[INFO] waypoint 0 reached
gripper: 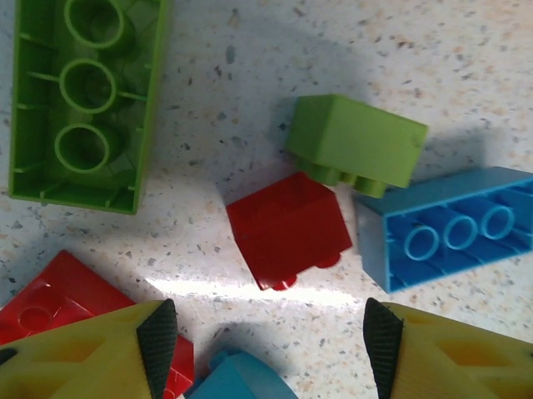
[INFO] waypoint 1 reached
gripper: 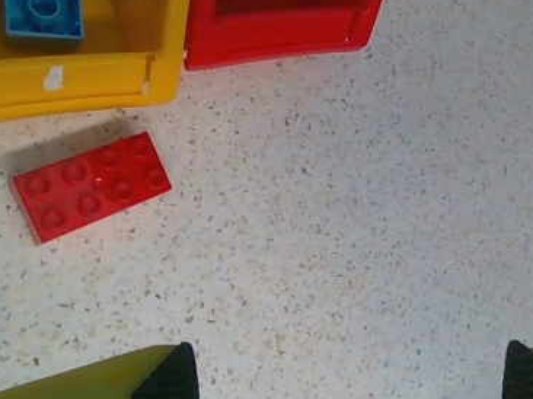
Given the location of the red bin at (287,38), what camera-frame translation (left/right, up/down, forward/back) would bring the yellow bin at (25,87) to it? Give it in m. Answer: 0.102 m right, 0.039 m up, 0.081 m forward
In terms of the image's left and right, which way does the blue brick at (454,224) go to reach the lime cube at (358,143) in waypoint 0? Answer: left
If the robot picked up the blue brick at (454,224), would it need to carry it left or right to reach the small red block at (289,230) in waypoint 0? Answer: left
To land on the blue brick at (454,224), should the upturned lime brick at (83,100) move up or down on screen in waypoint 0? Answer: down
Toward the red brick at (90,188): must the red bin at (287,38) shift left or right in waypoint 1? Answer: left
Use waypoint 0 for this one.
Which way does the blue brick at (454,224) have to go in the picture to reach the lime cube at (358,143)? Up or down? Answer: up
